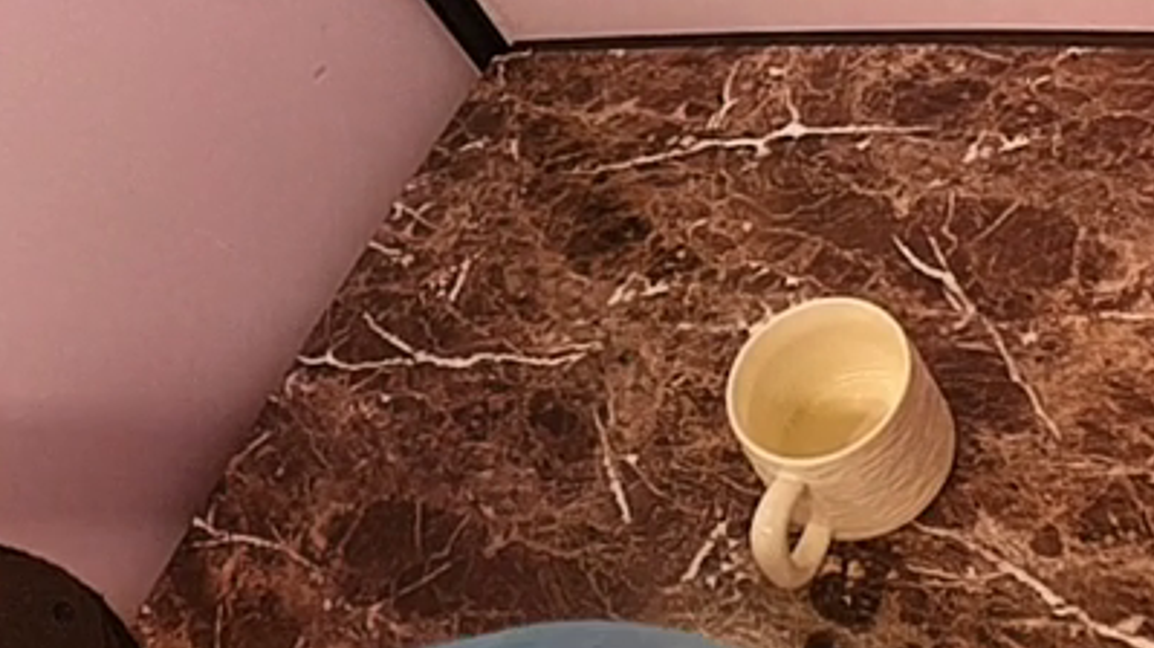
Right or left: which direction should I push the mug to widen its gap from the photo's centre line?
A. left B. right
B
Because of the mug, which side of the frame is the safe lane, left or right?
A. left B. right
A
